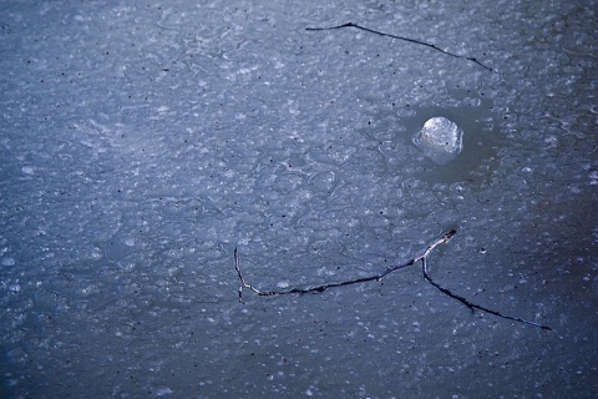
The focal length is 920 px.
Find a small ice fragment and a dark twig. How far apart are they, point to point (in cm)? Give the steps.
Small ice fragment: at (440, 140), depth ≈ 80.9 cm
Dark twig: at (379, 277), depth ≈ 74.4 cm
Offset across the image ≈ 13.0 cm
Depth offset = 80.9 − 74.4 = 6.5 cm
Straight-line distance = √(offset across the image² + depth offset²) = √(13.0² + 6.5²) = 14.5 cm
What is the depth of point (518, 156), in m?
0.81
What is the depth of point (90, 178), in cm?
80.8
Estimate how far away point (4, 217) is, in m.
0.79
